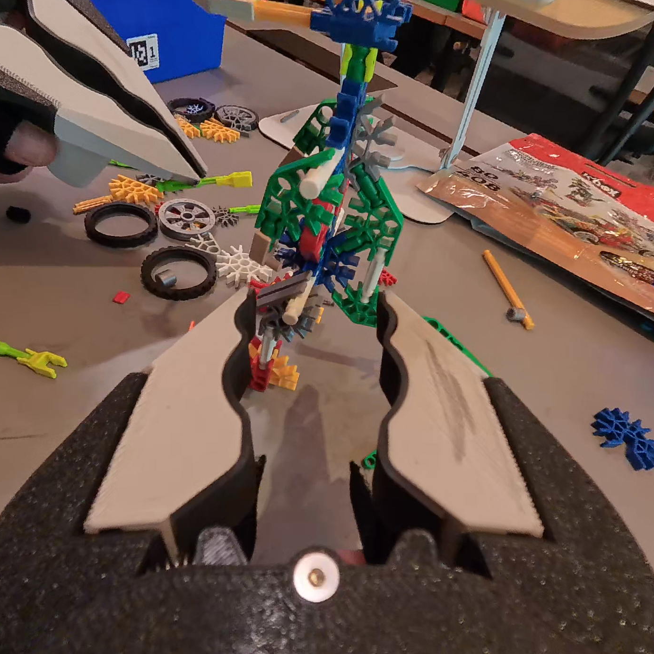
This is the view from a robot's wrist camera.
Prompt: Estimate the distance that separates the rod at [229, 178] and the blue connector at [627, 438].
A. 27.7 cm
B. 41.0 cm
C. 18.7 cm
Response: A

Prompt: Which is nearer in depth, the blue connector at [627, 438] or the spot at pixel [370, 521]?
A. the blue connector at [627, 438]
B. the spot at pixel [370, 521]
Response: B

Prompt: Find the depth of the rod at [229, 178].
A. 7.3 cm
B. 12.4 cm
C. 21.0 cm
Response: C

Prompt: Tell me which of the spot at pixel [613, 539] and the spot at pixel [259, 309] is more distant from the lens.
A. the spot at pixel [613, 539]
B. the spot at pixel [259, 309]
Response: B

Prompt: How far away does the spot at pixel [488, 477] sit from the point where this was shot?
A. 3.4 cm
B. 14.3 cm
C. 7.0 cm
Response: C

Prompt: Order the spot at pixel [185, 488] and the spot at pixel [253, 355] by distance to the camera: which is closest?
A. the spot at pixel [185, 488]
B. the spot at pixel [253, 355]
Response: A

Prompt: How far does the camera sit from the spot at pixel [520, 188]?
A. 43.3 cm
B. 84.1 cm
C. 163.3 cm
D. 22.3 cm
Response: A

